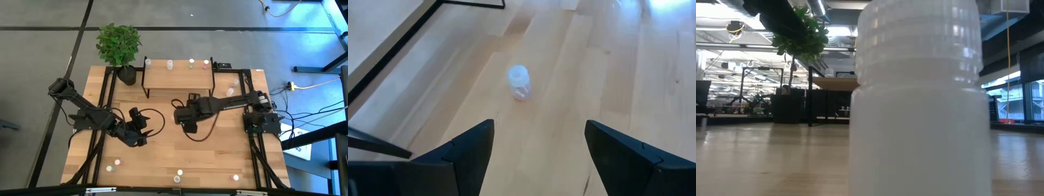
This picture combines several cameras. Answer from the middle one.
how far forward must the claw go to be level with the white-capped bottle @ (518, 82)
It's 16.8 centimetres.

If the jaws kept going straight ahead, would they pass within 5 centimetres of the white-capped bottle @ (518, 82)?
yep

